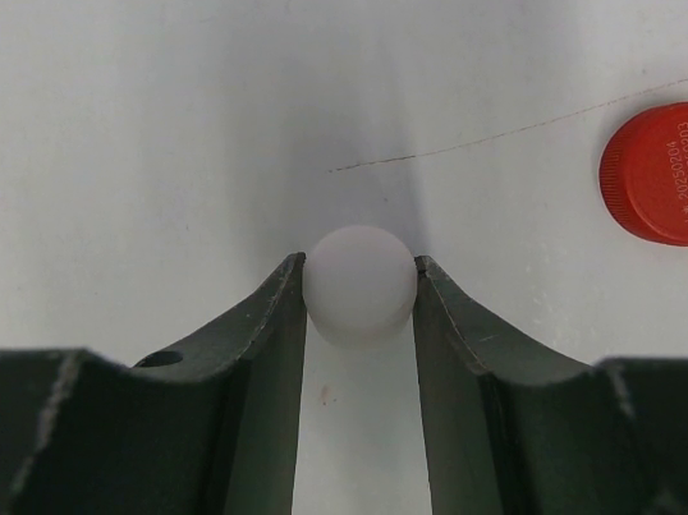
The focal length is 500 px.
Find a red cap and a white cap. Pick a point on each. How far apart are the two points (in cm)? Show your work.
Red cap: pixel (682, 173), depth ~ 13.5 cm
White cap: pixel (359, 281), depth ~ 13.7 cm
Gap in the image plane ~ 9.2 cm
Depth gap = 13.7 - 13.5 = 0.2 cm
Total distance = sqrt(gap in the image plane**2 + depth gap**2) = sqrt(9.2**2 + 0.2**2) = 9.2 cm
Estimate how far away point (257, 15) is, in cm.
15.3
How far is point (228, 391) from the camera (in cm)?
6.2
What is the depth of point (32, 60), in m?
0.160
